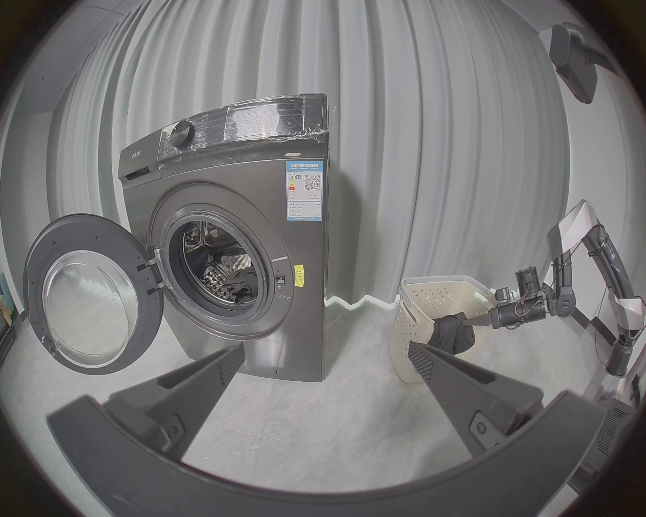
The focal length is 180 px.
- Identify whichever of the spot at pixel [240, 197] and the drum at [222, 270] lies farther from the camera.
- the drum at [222, 270]
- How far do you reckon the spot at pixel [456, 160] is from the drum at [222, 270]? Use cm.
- about 133.1 cm
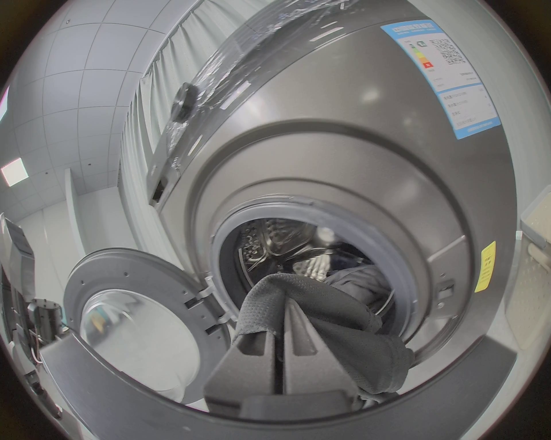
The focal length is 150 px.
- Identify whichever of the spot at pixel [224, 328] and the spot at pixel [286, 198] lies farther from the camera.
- the spot at pixel [224, 328]
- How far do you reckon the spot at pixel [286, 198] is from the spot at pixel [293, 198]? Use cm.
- about 0.8 cm
